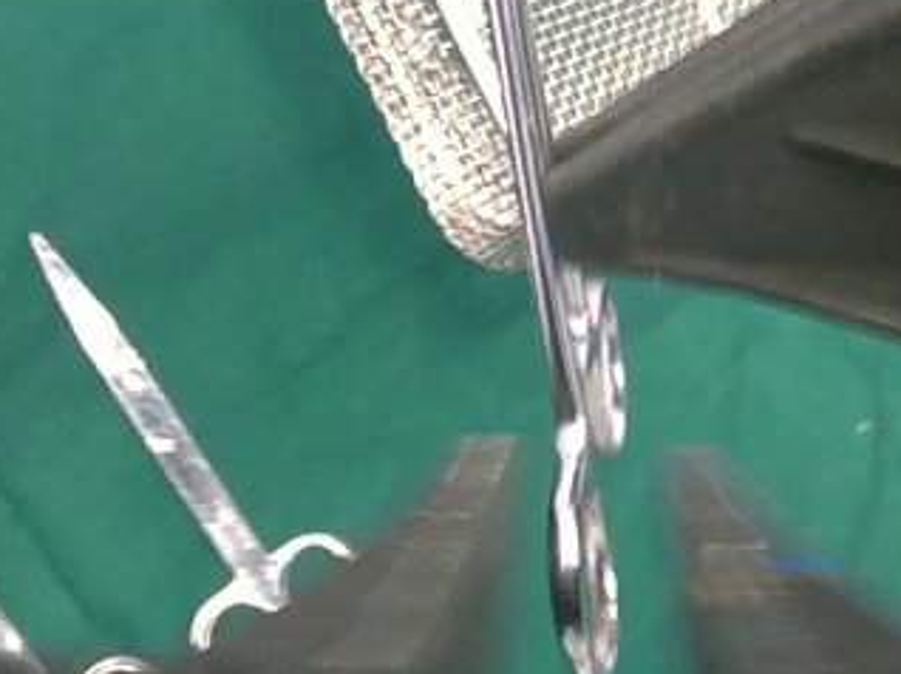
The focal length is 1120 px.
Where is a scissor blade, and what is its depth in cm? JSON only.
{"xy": [103, 344], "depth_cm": 29.8}
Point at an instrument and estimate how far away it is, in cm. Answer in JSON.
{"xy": [576, 310], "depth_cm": 15.1}
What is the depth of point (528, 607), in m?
0.361
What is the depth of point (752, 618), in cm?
8.6
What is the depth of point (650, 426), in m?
0.408
